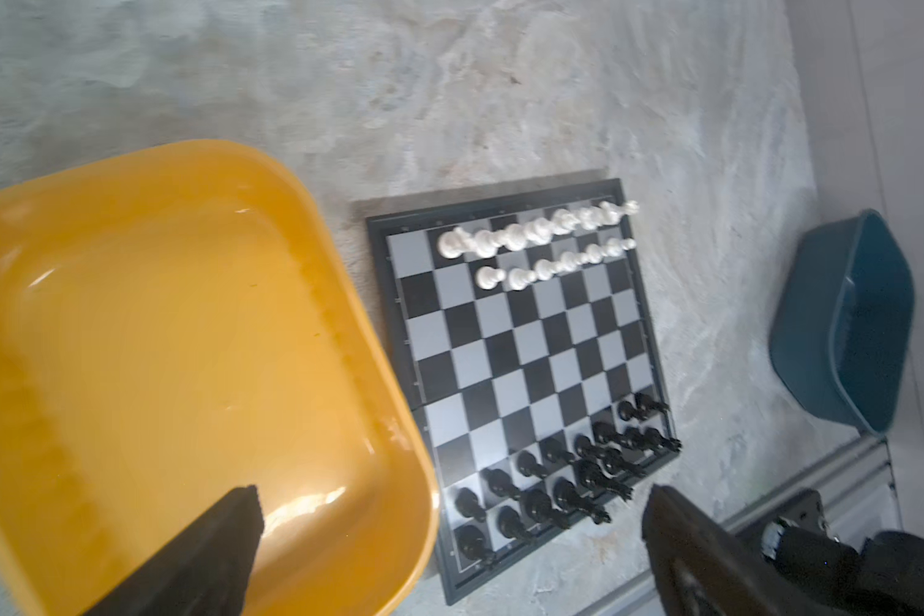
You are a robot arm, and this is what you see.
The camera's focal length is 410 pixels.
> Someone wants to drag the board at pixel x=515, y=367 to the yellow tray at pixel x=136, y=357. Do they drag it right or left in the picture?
left
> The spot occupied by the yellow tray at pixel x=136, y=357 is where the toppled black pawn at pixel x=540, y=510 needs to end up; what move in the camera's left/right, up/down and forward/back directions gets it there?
24.1 centimeters left, 12.0 centimeters up, 7.3 centimeters back
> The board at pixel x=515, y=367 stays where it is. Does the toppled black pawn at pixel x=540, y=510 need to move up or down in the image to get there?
up
